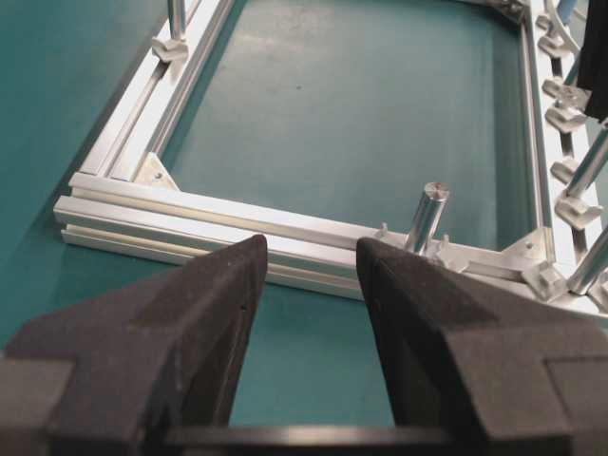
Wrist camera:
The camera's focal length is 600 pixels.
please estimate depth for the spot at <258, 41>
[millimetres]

491 mm

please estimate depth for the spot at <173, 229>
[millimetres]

335 mm

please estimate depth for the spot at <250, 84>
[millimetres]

457 mm

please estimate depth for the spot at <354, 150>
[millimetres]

421 mm

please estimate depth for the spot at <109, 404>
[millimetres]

66 mm

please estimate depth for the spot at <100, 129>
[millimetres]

414 mm

